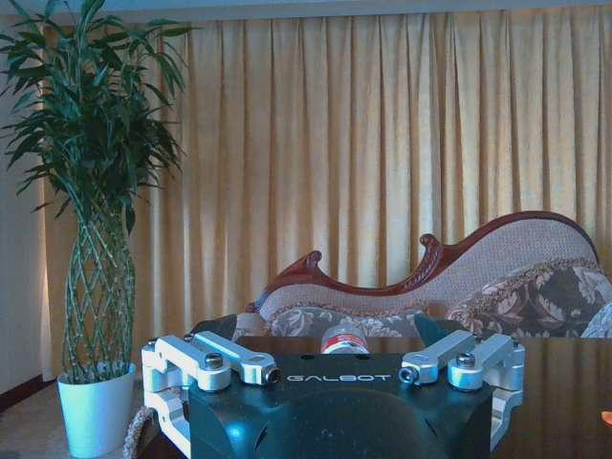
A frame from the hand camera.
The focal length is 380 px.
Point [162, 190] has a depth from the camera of 242.9 centimetres.
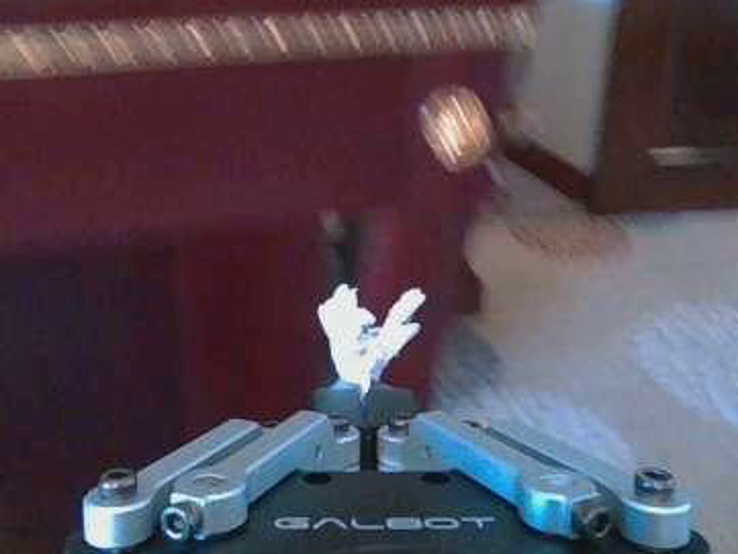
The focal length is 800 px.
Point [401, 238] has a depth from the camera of 55.7 centimetres.
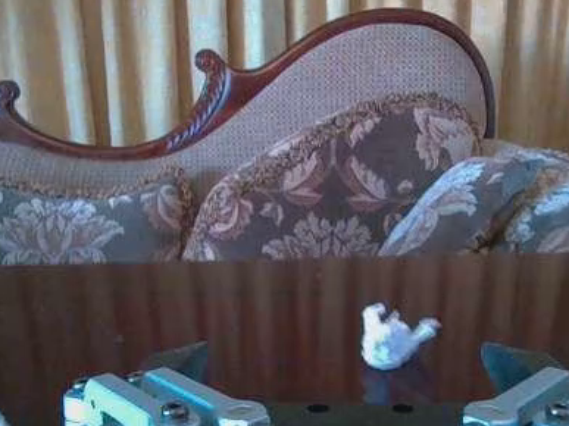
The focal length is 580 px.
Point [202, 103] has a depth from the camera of 164.5 centimetres.
